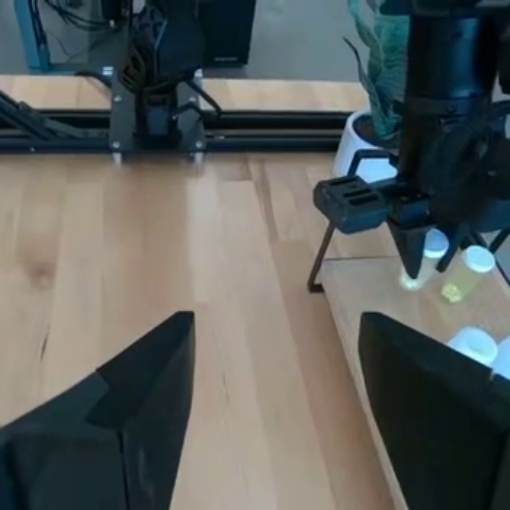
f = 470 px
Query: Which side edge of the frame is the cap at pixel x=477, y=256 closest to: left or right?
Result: Right.
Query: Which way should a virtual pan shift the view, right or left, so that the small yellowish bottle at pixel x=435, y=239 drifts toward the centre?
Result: Right.
